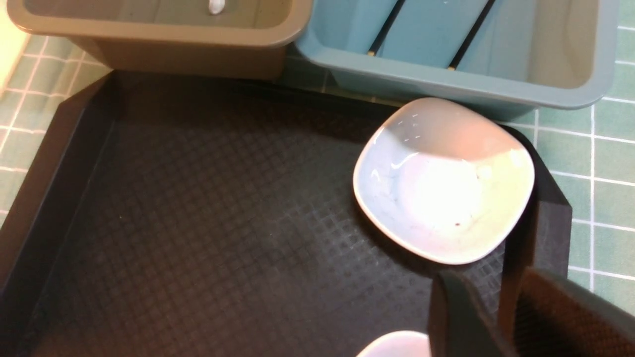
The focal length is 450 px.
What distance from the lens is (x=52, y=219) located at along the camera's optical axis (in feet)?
1.222

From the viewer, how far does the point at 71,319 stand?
0.365 m

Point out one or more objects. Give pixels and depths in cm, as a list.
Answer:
- tray (198, 223): 38.1 cm

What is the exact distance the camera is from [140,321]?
0.359 m

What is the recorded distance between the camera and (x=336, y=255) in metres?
0.361

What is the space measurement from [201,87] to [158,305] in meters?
0.198

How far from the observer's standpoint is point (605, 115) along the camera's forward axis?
0.406m

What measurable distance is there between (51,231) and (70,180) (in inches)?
1.76

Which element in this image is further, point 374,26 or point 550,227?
point 374,26

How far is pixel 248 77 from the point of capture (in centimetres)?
40.1

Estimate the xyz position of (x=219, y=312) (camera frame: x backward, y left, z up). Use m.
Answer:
(-0.355, 0.084, -0.099)

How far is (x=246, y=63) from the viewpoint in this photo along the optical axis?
14.63 inches

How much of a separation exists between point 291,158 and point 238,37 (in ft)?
0.373

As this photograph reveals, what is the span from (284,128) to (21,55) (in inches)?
11.37

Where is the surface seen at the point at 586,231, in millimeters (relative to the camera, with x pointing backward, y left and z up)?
(-372, -214, -37)

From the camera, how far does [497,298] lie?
0.343m

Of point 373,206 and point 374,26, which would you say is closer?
point 373,206
